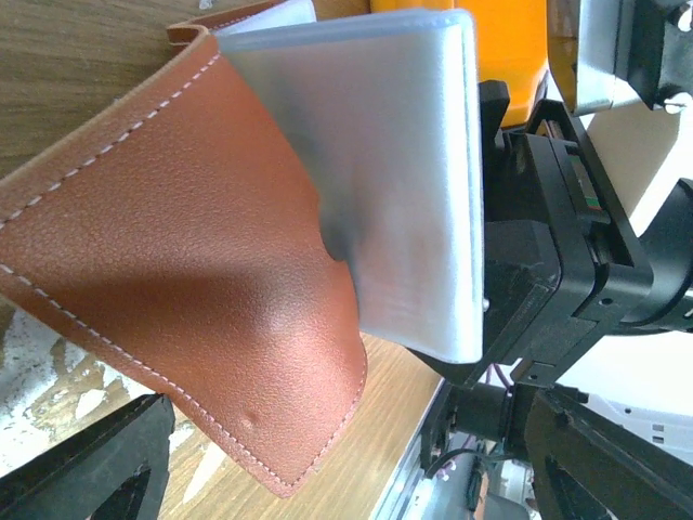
The point at [501, 307] is at a depth of 119 mm.
The point at [566, 332] is at a depth of 127 mm.
The point at [198, 351] is at a depth of 94 mm.
The point at [469, 157] is at a depth of 84 mm.
